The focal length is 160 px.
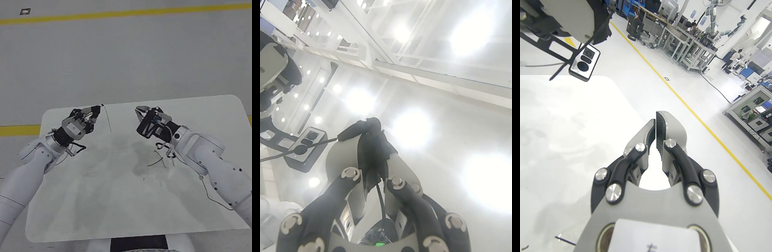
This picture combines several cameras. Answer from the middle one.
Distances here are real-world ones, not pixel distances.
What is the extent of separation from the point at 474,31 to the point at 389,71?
2840 mm

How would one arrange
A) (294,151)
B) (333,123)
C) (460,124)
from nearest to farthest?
(294,151) < (460,124) < (333,123)

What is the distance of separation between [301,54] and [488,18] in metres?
6.650

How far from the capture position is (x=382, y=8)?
6.445m

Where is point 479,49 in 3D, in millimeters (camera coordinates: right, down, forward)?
(2560, -2055, 4868)

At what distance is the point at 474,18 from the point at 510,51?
58.13 inches

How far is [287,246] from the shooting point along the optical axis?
5.6cm

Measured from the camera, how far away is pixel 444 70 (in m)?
5.387

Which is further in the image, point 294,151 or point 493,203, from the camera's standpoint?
point 493,203

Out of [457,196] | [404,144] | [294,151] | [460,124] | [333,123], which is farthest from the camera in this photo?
[333,123]

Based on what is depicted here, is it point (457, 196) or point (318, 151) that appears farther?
point (457, 196)

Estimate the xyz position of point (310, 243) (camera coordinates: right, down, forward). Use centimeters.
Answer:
(-2.8, 4.3, 5.4)

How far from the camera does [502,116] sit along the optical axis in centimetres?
442.1

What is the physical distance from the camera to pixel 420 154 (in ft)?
16.924

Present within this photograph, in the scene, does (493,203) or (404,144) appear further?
(404,144)

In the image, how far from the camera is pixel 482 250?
154.90 inches

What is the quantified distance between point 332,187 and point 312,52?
796.0 centimetres

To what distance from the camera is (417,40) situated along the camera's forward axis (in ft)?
20.242

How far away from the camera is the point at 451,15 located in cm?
554.0

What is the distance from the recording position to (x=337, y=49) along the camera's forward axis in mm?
6600

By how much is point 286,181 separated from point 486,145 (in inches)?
263.21

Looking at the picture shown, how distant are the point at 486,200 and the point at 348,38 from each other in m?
6.600

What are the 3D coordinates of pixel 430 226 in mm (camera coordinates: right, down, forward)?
(18, 41, 64)
